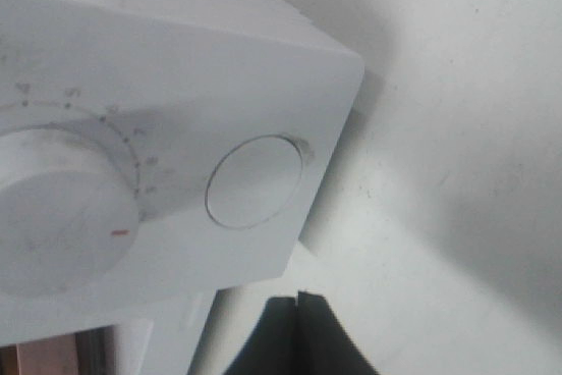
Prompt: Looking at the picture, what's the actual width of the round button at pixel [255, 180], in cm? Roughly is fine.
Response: About 4 cm.

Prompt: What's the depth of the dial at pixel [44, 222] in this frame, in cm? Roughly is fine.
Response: About 11 cm.

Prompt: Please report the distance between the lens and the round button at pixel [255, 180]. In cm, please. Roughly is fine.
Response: About 16 cm.

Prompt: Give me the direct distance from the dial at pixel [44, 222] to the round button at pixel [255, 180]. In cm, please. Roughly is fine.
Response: About 7 cm.

